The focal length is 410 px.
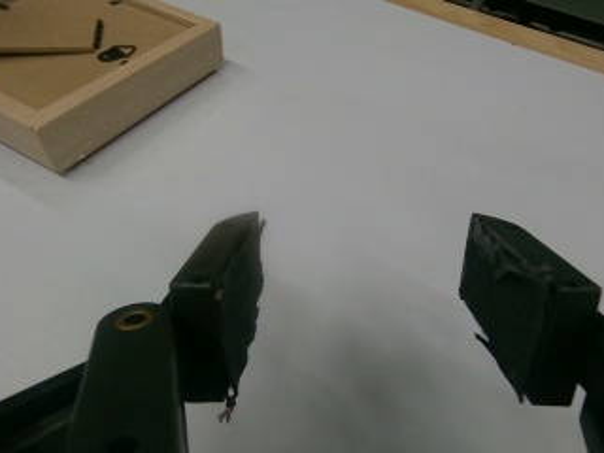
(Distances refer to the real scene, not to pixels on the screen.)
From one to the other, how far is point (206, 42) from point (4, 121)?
107 mm

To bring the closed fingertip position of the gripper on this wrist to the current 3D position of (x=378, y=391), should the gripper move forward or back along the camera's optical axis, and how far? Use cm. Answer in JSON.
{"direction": "forward", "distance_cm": 2.7}

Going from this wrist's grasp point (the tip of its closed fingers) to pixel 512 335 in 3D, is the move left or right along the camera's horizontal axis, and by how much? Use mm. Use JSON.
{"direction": "right", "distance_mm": 27}

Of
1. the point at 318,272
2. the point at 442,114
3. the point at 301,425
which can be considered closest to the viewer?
the point at 301,425

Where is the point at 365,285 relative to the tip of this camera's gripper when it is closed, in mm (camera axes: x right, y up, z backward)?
(11, -18, -53)

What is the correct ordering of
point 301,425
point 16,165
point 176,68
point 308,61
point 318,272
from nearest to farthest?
point 301,425
point 318,272
point 16,165
point 176,68
point 308,61

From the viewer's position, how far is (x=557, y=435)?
0.435 feet

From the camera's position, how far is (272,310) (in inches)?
6.15

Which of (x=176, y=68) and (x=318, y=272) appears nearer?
(x=318, y=272)

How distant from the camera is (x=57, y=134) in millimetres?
178

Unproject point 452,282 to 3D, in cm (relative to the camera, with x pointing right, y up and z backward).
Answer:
(6.3, -2.3, -16.8)

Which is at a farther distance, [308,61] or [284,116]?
[308,61]

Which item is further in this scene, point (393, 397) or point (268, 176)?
point (268, 176)

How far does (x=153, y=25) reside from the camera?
0.767 feet

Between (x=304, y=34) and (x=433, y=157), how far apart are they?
145 mm

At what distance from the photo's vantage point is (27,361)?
139 millimetres

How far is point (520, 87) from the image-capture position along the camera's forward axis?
271mm

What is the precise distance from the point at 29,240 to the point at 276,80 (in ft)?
0.524

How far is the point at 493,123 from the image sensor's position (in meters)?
0.242

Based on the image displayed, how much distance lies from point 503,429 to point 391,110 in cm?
17.7

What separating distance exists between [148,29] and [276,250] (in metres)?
0.152

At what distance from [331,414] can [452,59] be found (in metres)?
0.259

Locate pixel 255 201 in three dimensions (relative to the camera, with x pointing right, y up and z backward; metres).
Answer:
(-0.021, 0.012, -0.190)

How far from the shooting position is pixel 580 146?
0.234 m

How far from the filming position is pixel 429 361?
0.146 m

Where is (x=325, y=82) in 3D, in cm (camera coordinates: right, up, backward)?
(1.5, 9.1, -25.8)

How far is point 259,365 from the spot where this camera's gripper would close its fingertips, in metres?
0.059
